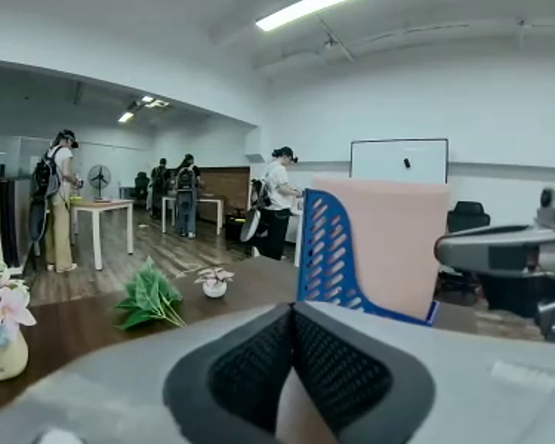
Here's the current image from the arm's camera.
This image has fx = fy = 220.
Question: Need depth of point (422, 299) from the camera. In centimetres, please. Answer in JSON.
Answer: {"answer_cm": 30}

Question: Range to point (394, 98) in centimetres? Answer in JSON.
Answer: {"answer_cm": 234}

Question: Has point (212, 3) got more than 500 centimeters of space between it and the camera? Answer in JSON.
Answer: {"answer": false}

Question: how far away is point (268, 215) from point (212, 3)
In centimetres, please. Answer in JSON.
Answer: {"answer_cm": 284}

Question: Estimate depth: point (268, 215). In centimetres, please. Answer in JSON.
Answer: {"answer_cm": 254}

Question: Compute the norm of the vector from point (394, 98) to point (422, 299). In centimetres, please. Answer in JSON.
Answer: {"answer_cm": 292}

